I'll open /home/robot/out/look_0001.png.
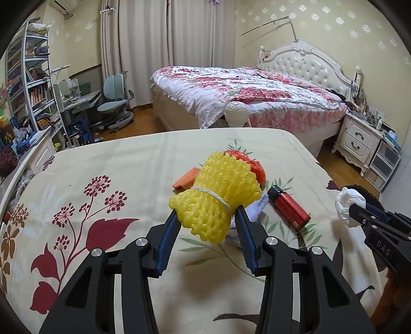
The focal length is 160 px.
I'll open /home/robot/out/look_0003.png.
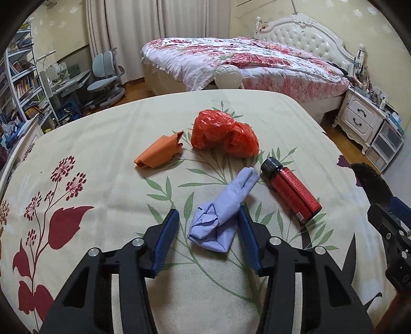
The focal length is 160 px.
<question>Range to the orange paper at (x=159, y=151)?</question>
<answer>The depth is 16 cm.</answer>
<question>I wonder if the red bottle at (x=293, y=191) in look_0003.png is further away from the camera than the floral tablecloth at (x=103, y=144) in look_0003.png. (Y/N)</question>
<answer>N.</answer>
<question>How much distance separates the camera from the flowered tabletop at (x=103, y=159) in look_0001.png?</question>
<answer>30 cm or so.</answer>
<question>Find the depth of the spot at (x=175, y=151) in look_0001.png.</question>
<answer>Roughly 31 cm.</answer>
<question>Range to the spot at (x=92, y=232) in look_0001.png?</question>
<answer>The camera is 17 cm from the spot at (x=92, y=232) in look_0001.png.</answer>
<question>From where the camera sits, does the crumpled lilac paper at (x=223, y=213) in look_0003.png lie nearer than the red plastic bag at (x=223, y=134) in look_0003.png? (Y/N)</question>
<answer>Y.</answer>
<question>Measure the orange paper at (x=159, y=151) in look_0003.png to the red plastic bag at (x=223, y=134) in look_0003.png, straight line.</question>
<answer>Approximately 7 cm.</answer>
